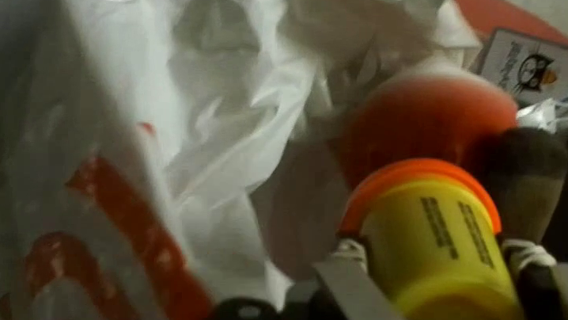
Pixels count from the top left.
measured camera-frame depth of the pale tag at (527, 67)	27.0 cm.
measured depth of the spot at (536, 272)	13.9 cm.
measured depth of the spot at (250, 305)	11.5 cm.
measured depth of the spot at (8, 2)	41.0 cm.
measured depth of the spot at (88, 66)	24.0 cm.
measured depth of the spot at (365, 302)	11.2 cm.
